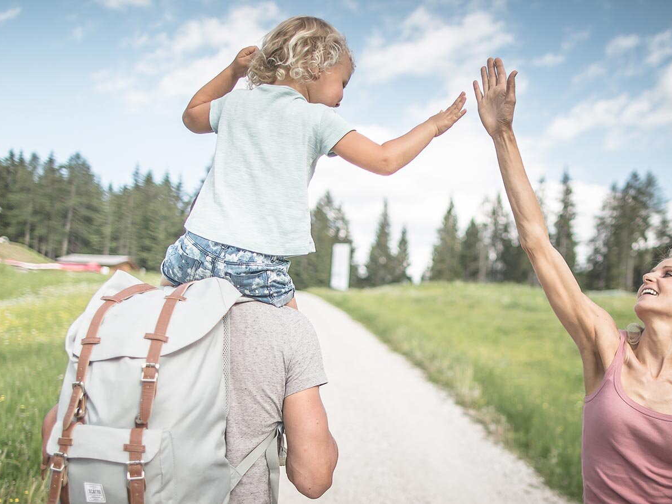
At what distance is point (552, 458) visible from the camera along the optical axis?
190 inches

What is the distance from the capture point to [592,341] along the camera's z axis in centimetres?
235

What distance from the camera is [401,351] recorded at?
11.1 meters

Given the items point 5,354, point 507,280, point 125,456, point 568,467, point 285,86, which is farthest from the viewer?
point 507,280

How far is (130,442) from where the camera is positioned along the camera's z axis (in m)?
1.29

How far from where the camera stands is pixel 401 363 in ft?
32.2

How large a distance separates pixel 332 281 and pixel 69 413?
3693 cm

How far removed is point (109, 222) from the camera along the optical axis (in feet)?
17.7

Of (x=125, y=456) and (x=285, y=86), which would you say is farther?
(x=285, y=86)

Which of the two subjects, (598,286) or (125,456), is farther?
(598,286)

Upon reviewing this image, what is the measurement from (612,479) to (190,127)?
2.50 meters

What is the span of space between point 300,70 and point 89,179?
417 cm

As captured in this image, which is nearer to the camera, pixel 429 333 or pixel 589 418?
pixel 589 418

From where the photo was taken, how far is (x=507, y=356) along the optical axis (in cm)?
1040

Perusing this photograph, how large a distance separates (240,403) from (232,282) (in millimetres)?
404

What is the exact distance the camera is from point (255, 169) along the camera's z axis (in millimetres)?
1701

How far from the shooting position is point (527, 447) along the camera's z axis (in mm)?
5386

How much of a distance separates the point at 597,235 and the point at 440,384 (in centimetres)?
4722

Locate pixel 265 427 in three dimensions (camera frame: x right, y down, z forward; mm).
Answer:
(-227, 574, 1555)

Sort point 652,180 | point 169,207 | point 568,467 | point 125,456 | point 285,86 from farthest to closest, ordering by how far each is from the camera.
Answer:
point 652,180
point 169,207
point 568,467
point 285,86
point 125,456

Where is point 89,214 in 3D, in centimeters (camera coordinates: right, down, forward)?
(-261, -40, 511)

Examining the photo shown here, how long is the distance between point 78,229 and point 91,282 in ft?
2.10

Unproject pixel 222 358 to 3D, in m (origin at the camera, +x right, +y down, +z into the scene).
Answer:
(-0.35, 0.33, 1.49)
